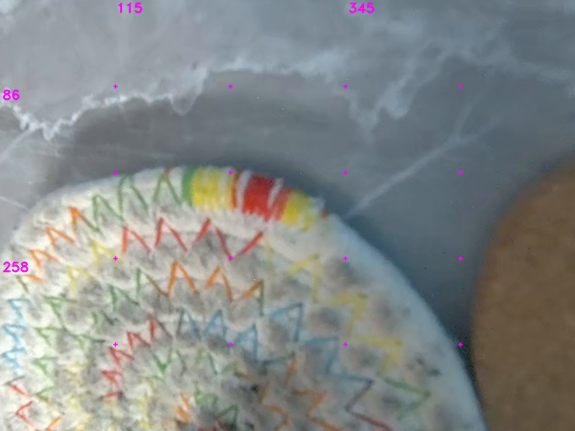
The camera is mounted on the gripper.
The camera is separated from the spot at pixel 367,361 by 7.7 centimeters.
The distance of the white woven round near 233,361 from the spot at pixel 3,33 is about 8.4 centimeters.
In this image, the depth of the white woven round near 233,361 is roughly 8.3 centimeters.
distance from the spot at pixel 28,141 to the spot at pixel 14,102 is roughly 0.9 centimeters
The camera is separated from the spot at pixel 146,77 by 8.5 centimeters.
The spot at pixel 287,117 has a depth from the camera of 7.9 centimeters.
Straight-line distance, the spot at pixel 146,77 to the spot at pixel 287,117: 3.0 centimeters.
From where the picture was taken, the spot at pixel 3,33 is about 9.1 centimeters away.
